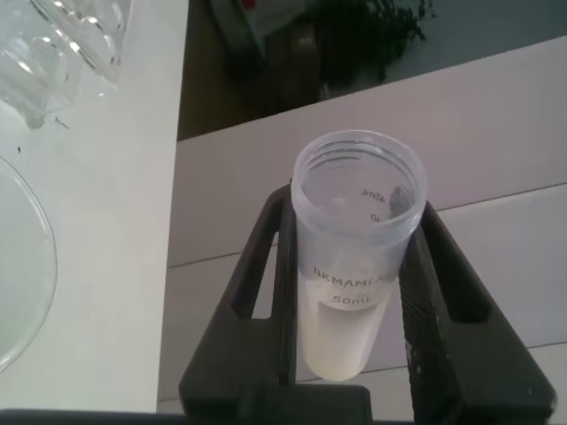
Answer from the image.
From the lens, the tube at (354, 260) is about 0.101 m away.
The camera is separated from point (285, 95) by 3.337 m.
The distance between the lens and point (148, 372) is 0.325 m.
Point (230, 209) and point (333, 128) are 0.404 m apart.
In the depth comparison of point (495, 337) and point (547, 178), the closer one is point (495, 337).
